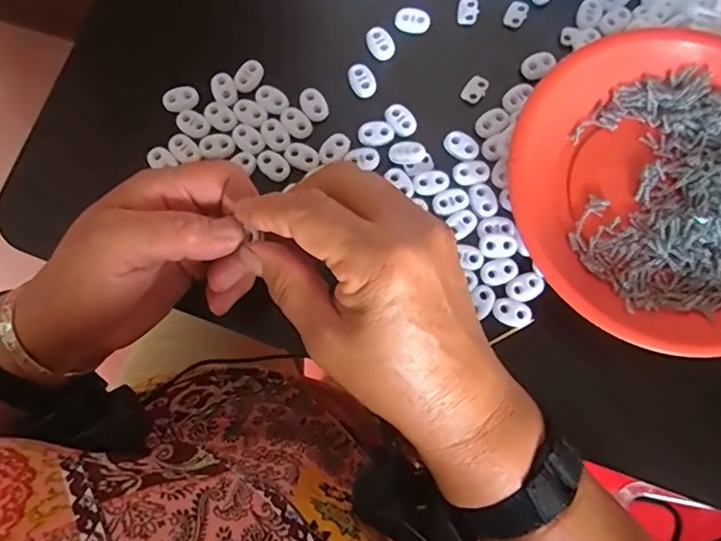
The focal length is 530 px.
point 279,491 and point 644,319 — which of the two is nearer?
point 279,491

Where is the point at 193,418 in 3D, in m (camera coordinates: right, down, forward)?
(-0.110, 0.096, 0.342)

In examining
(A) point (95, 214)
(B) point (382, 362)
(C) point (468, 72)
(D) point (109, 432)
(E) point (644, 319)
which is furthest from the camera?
(C) point (468, 72)

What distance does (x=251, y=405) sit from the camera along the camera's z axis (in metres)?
0.358

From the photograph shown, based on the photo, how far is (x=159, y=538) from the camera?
8.06 inches

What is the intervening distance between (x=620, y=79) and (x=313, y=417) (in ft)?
0.977

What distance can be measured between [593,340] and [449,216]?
21.6 cm

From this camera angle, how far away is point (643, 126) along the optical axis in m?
0.347

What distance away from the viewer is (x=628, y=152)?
34.5 cm

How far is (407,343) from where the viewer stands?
202 mm

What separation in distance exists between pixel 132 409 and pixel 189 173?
0.131 metres

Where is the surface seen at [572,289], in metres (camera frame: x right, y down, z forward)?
(0.125, 0.012, 0.322)

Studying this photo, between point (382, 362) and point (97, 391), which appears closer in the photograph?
point (382, 362)

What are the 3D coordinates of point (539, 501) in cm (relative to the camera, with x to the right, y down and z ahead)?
(7.4, 9.6, 22.5)

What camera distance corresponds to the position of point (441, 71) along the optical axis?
35.6 cm

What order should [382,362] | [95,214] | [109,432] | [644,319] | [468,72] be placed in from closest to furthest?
[382,362], [95,214], [109,432], [644,319], [468,72]

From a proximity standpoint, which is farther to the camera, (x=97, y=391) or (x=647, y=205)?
(x=647, y=205)

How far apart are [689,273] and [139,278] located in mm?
309

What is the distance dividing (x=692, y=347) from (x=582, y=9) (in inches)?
8.96

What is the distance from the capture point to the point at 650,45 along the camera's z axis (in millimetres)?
336

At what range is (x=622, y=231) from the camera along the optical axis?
1.095 ft

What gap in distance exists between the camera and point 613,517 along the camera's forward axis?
247mm

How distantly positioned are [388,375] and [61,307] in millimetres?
151
